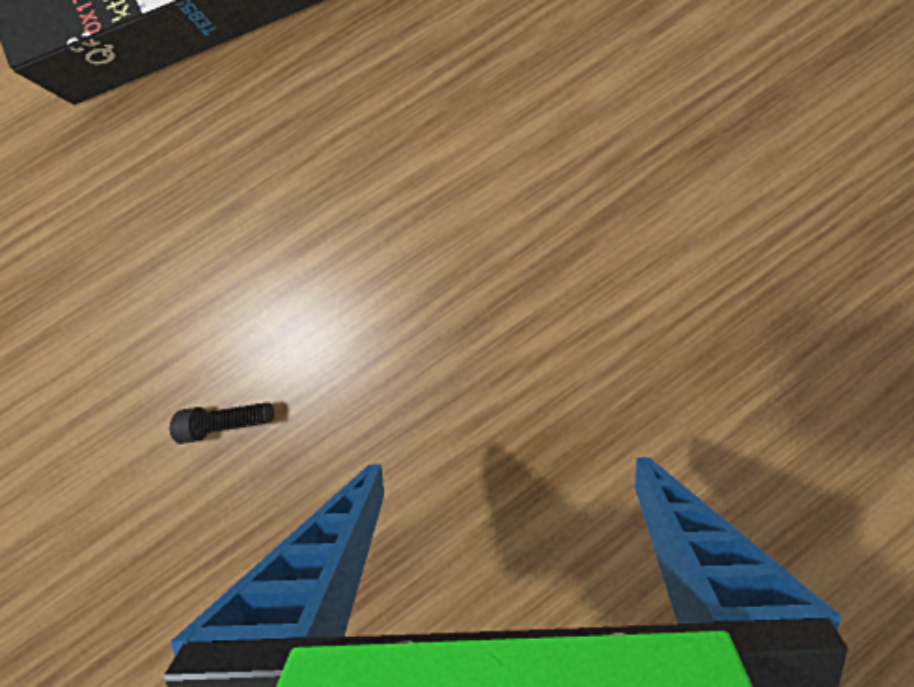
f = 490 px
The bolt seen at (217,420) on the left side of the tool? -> Yes.
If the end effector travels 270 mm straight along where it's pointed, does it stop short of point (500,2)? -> No.
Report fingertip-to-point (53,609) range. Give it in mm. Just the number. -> 182
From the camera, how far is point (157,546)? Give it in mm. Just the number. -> 181
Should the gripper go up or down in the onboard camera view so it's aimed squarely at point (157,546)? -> down
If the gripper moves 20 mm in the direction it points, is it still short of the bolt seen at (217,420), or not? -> Yes.
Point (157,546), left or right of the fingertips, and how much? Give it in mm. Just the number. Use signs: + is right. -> -129
